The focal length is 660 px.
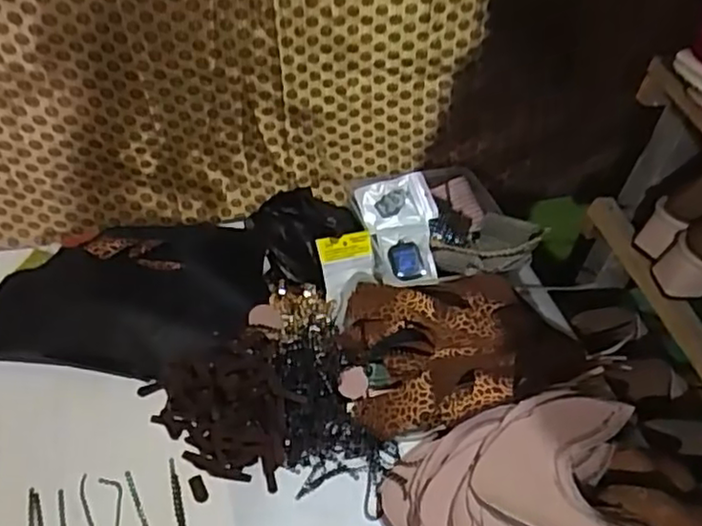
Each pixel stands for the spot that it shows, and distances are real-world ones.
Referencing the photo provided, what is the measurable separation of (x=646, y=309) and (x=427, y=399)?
58.7 centimetres

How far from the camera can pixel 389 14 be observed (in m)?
0.837

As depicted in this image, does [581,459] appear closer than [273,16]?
Yes

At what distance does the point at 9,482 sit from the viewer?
0.640 m

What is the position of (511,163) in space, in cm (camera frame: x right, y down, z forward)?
(26.4, -16.3, 109.6)

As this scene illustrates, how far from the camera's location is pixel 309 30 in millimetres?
833

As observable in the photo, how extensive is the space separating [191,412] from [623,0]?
2.495 ft

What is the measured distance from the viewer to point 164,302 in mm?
792

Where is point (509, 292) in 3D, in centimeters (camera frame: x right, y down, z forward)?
(18.8, 3.5, 79.2)

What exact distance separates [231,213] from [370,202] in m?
0.235

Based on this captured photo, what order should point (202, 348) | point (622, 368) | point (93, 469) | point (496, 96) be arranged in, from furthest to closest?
point (496, 96) > point (622, 368) > point (202, 348) > point (93, 469)

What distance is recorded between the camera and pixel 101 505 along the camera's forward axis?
0.639m

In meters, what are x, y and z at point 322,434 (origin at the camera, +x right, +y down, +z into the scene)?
(-0.031, 0.184, 0.713)

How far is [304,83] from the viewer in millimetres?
889

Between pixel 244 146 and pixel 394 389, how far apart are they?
1.400 ft

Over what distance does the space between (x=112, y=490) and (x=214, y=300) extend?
0.244 m

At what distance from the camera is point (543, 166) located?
111.6cm

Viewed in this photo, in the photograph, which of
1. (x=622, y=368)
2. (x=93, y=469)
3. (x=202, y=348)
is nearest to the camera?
(x=93, y=469)

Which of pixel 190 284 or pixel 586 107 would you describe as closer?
pixel 190 284

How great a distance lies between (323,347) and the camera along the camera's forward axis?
0.764 m

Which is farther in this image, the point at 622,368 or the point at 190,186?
the point at 190,186

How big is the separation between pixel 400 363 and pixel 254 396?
161 mm

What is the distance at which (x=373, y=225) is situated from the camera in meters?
0.885
